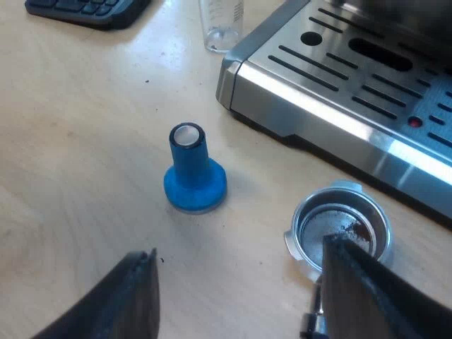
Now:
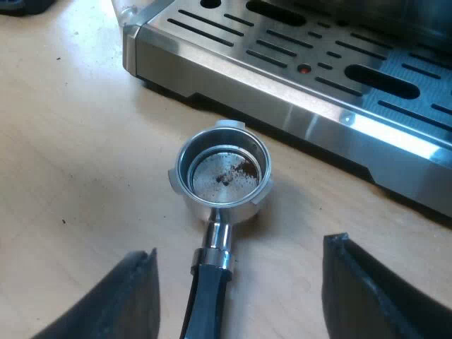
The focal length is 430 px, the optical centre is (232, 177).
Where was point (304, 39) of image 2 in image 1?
[412, 87]
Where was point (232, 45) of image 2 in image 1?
[337, 90]
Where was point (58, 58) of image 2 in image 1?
[147, 81]
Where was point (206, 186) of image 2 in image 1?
[316, 245]
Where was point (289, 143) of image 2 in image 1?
[385, 191]
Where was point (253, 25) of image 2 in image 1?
[357, 67]
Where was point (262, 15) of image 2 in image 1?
[365, 56]
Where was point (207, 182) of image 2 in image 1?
[318, 242]
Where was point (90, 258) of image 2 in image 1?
[190, 303]
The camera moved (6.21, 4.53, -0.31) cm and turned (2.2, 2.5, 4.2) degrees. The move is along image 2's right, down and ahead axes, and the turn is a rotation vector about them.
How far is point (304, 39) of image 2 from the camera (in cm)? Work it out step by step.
Match in image 1: (412, 87)
Lens distortion: small
Corrected for the turn = (412, 87) rotated by (-2.2, -2.5, -4.2) degrees = (383, 94)
Parallax in x = 383 - 304 = 79 px
Pixels from centre = 383 - 232 = 151 px
Depth = (focal length * move right - pixels from centre * move ahead) / parallax = (430 * 6.21 - 151 * (-0.31)) / 79 = (2670.3 - (-46.81)) / 79 = 2717.11 / 79 = 34.4 cm
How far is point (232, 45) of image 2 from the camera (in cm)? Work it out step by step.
Match in image 1: (337, 90)
Lens distortion: small
Corrected for the turn = (337, 90) rotated by (-2.2, -2.5, -4.2) degrees = (311, 101)
Parallax in x = 311 - 232 = 79 px
Pixels from centre = 311 - 232 = 79 px
Depth = (focal length * move right - pixels from centre * move ahead) / parallax = (430 * 6.21 - 79 * (-0.31)) / 79 = (2670.3 - (-24.49)) / 79 = 2694.79 / 79 = 34.1 cm
